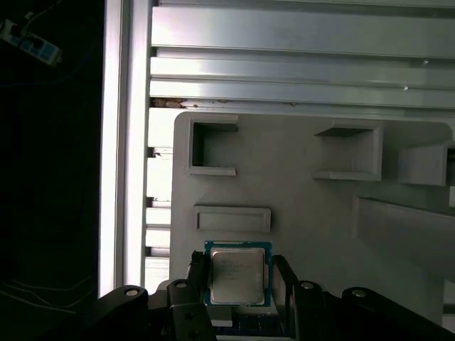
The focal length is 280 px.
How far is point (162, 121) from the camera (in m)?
0.22
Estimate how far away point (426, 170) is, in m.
0.19
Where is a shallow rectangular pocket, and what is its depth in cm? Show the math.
Pixel: (233, 218)
Opposite edges: (196, 217), (270, 220)
Size in the image = sqrt((270 - 196)**2 + (220 - 217)**2) = 74 px
Physical size ~ 5.4 cm
Depth = focal length * physical size / size in the image = 280 * 5.4 / 74 = 20.4 cm
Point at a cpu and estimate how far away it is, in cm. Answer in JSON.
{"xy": [239, 275], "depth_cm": 15.5}
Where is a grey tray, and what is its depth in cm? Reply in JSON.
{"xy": [320, 234], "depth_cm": 21.9}
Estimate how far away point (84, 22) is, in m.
1.05
